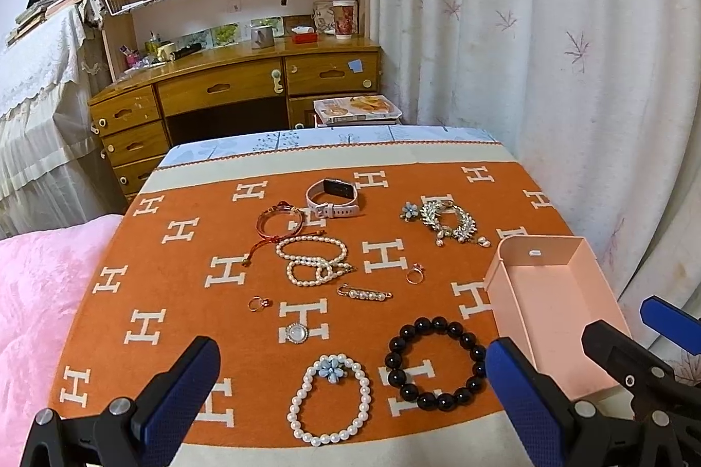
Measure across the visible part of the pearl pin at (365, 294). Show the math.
Real size ≈ 5.2 cm
Edge pixels: (337, 289), (389, 299)
Size in the image = √((389 - 337)² + (299 - 289)²) = 53 px
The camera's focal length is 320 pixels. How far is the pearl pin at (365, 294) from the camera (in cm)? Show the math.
Distance = focal length × real size / size in the image = 320 × 5.2 / 53 = 31.4 cm
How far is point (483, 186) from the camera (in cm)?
43.7
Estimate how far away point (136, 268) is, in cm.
33.2
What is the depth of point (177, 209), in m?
0.411
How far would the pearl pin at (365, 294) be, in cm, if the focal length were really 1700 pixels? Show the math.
Distance = focal length × real size / size in the image = 1700 × 5.2 / 53 = 166.8 cm
